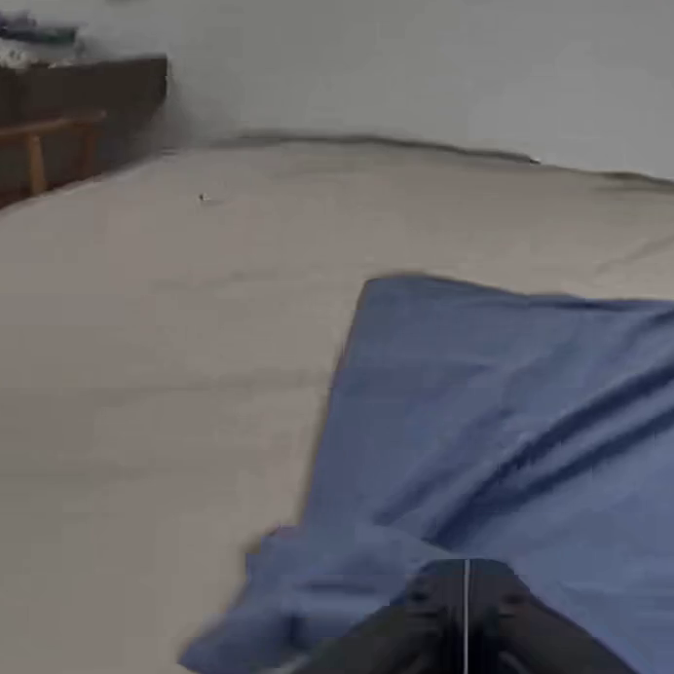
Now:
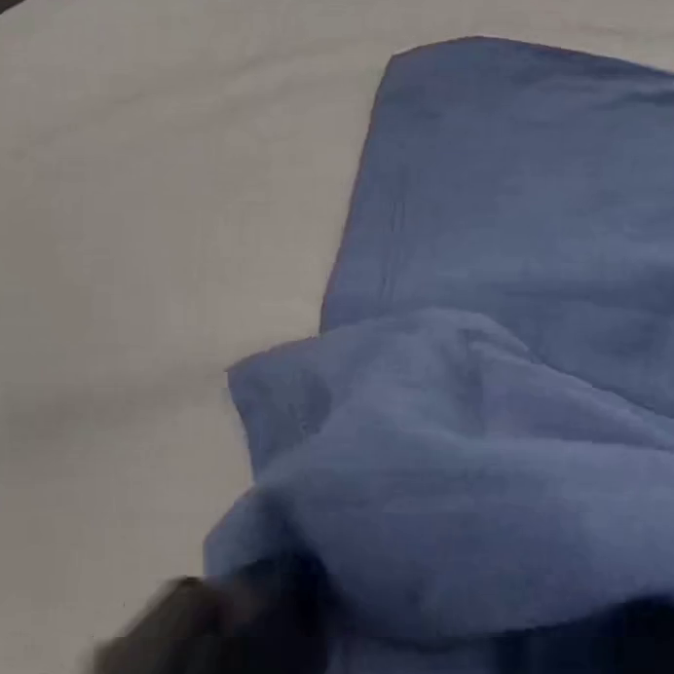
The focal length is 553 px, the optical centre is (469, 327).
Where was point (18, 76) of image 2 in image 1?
[140, 238]
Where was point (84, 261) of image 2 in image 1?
[233, 336]
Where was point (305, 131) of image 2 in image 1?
[336, 303]
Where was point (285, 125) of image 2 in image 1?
[326, 299]
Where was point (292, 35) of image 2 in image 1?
[324, 254]
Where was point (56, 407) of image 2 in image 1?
[231, 380]
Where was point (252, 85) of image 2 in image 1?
[306, 278]
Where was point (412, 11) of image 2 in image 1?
[390, 248]
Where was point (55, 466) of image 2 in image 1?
[233, 396]
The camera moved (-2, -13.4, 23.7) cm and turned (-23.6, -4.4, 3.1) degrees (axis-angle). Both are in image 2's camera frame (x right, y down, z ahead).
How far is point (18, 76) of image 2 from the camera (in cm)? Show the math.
Same point in image 1: (140, 238)
Lens distortion: too large to triangulate
Depth by eye: about 32.1 cm
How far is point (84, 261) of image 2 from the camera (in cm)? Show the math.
Same point in image 1: (233, 336)
Lens distortion: too large to triangulate
Depth by eye: about 17.7 cm
